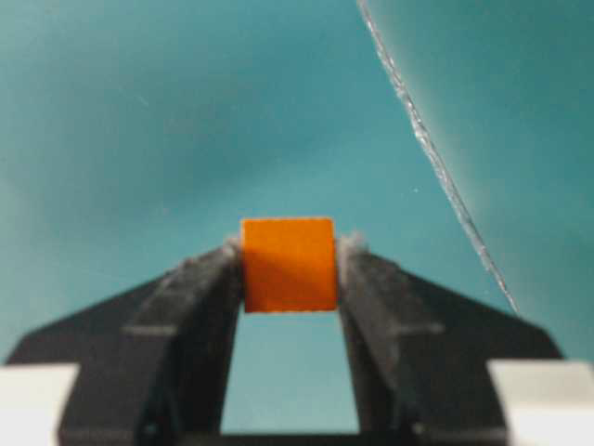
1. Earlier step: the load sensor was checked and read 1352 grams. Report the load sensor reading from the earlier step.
The load sensor read 1352 grams.
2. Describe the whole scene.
A dark gripper reaches in from the bottom of the view, with a small orange block between its fingertips. Behind it is a plain teal surface, crossed by a thin silvery line at the upper right. Pale parts are visible at the two lower corners.
3. How far is the spot at 418,25 away from the block at 289,264? A rough figure will do. Don't use digits.
twenty-one centimetres
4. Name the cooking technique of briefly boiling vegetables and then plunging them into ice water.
Blanching
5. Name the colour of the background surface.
Teal, or blue-green
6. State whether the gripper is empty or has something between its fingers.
Something is between its fingers
